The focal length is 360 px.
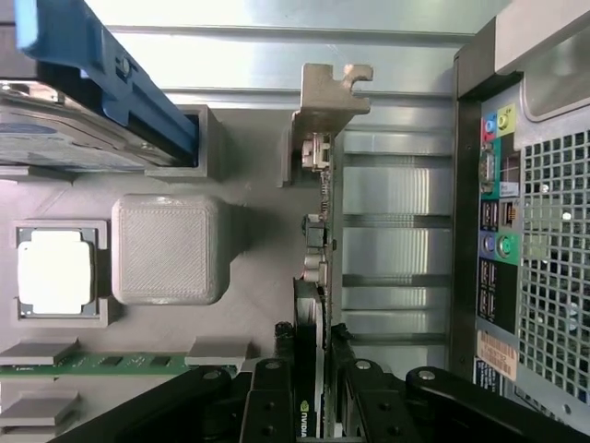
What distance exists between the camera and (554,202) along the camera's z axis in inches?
6.43

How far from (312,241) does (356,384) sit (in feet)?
0.230

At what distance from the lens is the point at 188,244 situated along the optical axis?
0.090 metres

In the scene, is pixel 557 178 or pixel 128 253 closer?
pixel 128 253

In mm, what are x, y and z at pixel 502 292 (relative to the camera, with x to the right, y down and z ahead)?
(116, 37, 200)

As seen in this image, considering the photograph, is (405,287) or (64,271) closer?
(64,271)

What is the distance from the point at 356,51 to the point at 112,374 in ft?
0.811

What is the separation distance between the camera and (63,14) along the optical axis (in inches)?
2.96

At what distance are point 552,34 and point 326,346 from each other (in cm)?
15.5

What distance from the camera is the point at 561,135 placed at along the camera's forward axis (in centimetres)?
15.9

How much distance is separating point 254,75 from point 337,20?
0.065 metres

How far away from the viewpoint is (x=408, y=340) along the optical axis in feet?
0.801

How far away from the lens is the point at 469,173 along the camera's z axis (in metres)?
0.224

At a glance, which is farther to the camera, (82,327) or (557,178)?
(82,327)

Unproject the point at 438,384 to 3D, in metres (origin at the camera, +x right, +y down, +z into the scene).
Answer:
(0.038, 0.042, 0.095)

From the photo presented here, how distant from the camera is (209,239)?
0.300 feet

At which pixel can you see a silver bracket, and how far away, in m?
(324, 100), 0.117 m

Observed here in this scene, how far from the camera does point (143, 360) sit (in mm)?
222
